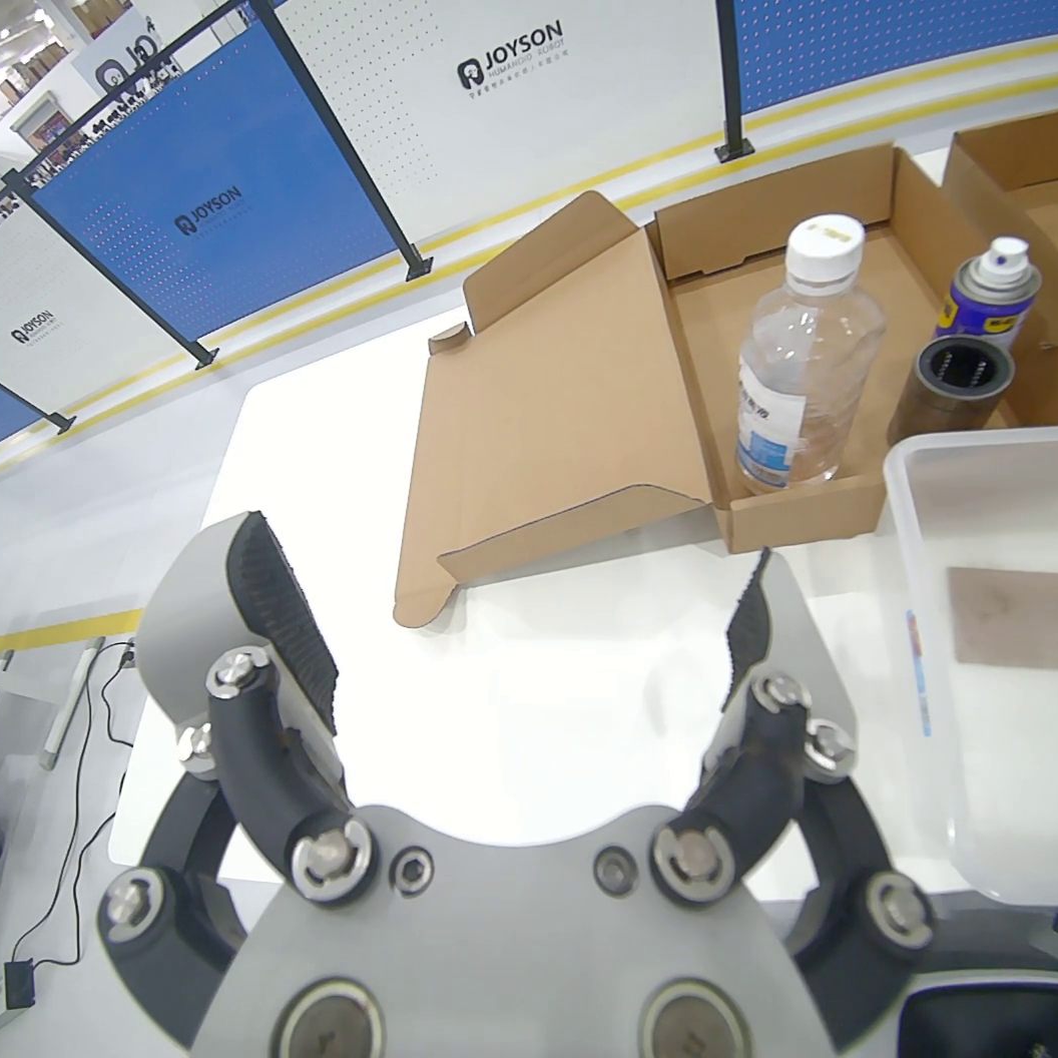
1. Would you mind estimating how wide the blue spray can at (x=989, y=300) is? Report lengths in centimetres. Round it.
approximately 4 centimetres
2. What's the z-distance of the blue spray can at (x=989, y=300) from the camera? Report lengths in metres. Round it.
approximately 0.25 metres
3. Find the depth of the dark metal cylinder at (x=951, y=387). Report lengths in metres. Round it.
approximately 0.26 metres
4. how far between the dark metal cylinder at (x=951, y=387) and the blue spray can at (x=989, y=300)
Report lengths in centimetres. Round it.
approximately 5 centimetres
